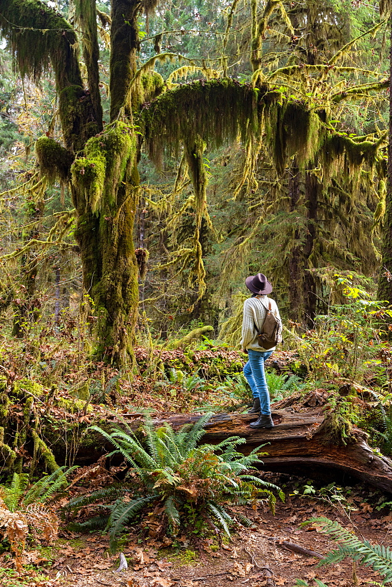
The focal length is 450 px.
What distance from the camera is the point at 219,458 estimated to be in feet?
14.6

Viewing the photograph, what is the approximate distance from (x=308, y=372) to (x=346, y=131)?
622 centimetres

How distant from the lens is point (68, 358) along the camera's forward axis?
19.3ft

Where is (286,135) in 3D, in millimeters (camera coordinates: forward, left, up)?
(9227, -1846, 3229)

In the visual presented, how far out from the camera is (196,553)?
389 centimetres

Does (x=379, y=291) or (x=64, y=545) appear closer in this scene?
(x=64, y=545)

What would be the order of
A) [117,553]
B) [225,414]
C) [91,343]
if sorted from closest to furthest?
[117,553], [225,414], [91,343]

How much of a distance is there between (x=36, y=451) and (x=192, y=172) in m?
6.53

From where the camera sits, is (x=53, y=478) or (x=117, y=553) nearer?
(x=117, y=553)

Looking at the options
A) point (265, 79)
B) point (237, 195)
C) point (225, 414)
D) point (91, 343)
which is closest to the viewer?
point (225, 414)

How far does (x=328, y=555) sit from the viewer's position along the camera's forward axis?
3469mm

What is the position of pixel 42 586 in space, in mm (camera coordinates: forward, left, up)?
(3309, 1128, -2154)

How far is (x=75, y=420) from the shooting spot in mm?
5078

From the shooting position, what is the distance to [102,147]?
776 cm

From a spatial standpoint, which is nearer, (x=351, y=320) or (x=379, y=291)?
(x=351, y=320)

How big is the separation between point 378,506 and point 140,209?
1118cm

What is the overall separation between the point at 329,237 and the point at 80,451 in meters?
9.59

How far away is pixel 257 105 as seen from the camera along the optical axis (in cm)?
877

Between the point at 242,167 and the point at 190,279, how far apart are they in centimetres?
311

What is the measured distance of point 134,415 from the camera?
17.7 ft

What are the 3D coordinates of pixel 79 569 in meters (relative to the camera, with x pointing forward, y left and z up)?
(3.64, 0.94, -2.23)

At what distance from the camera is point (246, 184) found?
43.2 feet

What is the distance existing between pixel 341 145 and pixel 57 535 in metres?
9.07
